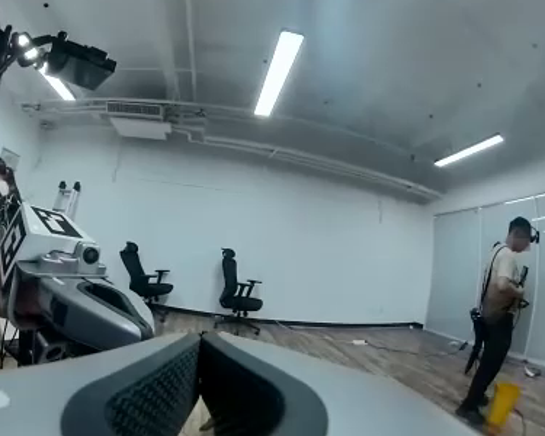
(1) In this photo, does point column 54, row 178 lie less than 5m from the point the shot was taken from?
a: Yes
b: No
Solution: a: Yes
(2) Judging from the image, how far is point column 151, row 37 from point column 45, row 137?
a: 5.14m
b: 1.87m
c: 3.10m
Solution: c: 3.10m
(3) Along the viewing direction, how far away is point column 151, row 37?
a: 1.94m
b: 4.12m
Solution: a: 1.94m
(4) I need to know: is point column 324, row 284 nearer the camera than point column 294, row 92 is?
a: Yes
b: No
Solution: b: No
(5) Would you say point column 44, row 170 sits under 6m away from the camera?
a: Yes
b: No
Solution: a: Yes
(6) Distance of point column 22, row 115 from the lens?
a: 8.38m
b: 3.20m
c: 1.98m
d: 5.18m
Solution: c: 1.98m
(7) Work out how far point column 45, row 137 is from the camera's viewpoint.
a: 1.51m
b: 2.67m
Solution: b: 2.67m
